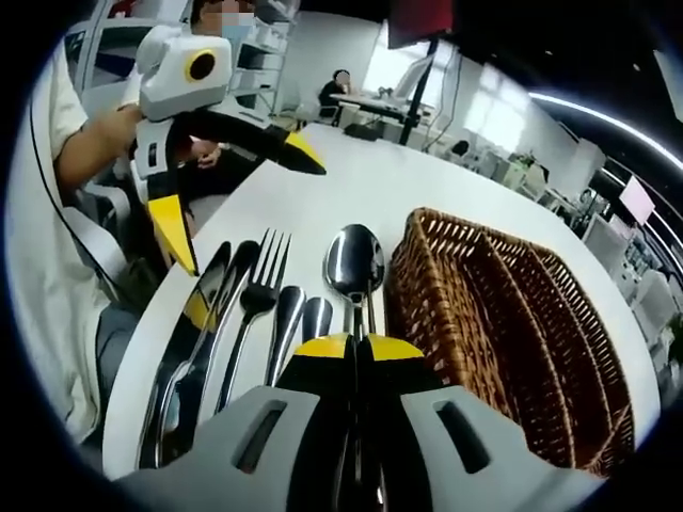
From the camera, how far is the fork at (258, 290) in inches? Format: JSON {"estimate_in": 5.6}
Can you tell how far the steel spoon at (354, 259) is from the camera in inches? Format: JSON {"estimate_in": 6.9}
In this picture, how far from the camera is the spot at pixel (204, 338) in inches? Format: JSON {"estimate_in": 4.1}
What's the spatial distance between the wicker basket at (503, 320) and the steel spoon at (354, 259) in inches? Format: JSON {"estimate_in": 5.3}
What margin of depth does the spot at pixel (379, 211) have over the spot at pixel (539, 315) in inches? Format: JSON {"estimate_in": 4.1}
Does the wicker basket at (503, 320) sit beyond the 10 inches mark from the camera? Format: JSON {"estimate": false}
